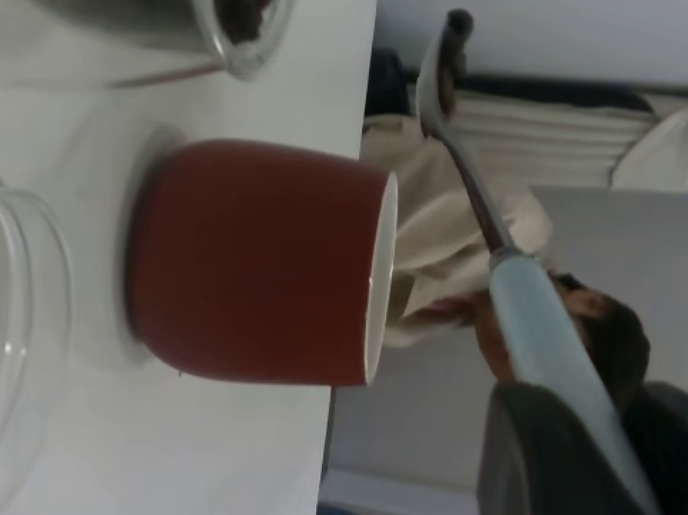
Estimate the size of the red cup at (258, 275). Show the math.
Actual span ≈ 8.5 cm
Opposite edges: (246, 381), (273, 145)
Apparent span = √((273 - 246)² + (381 - 145)²) = 238 px
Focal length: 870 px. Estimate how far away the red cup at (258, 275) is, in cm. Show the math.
Depth = focal length × actual span / apparent span = 870 × 8.5 / 238 = 31.1 cm
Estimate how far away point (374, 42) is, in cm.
109.4
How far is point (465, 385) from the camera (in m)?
1.59
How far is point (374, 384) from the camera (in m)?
1.64
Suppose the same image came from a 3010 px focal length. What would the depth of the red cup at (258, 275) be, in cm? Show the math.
Depth = focal length × actual span / apparent span = 3010 × 8.5 / 238 = 107.5 cm
